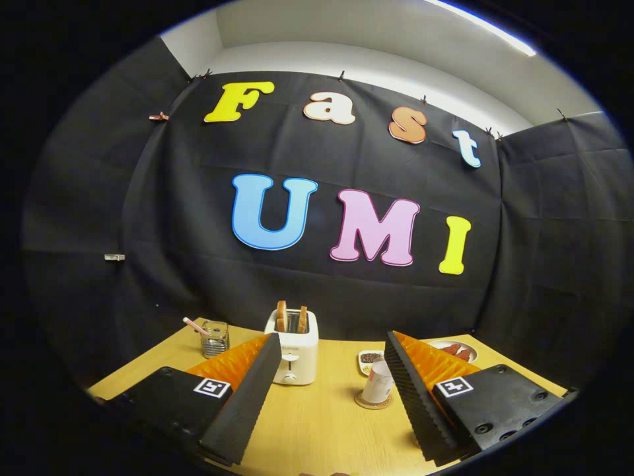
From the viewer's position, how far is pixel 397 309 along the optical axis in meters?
0.810

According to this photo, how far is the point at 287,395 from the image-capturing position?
359 mm

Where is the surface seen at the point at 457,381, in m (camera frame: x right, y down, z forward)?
(0.057, 0.069, 0.056)

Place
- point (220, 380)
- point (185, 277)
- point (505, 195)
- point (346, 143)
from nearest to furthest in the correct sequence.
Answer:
point (220, 380), point (185, 277), point (346, 143), point (505, 195)

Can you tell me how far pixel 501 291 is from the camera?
0.836 metres

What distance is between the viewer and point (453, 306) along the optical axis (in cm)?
85.6

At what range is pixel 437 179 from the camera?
0.868 meters

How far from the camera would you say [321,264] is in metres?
0.783

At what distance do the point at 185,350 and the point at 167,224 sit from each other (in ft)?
1.767

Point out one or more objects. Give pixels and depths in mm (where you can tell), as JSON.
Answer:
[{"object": "wooden table", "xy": [319, 430]}, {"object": "plate", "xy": [454, 348], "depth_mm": 565}, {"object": "round coaster", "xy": [372, 400], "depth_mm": 320}, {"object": "glass", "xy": [214, 338]}, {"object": "white toaster", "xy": [292, 347], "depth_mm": 380}]

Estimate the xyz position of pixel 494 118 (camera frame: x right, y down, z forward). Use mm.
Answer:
(1386, -1154, 1014)

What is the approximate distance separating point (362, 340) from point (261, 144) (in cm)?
100.7

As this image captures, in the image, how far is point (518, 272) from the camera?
76.6 cm

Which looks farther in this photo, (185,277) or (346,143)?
(346,143)

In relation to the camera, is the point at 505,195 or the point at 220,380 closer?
the point at 220,380

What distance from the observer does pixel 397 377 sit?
0.093 meters

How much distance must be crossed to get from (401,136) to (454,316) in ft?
3.443

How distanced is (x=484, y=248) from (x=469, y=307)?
37.6cm
